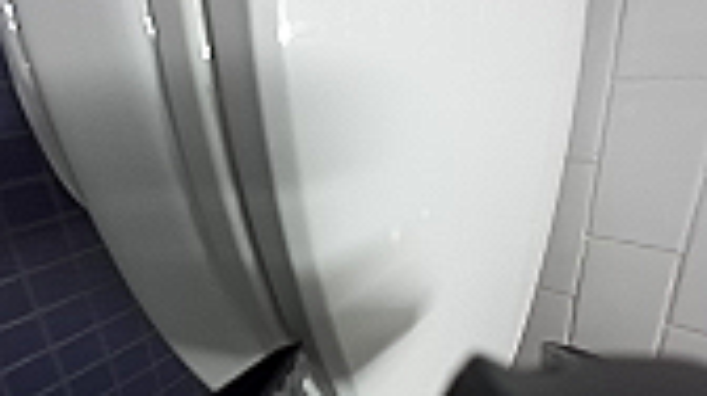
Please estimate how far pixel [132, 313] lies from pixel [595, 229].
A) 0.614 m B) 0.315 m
A)

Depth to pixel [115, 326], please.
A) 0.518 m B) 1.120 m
A)

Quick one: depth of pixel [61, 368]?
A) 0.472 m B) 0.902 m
A)

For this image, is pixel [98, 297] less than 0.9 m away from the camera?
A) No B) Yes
B)

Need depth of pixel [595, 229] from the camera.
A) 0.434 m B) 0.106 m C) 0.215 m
A)

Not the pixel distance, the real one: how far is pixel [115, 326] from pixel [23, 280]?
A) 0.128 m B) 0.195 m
A)

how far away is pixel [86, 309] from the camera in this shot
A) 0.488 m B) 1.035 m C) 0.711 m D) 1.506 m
A)

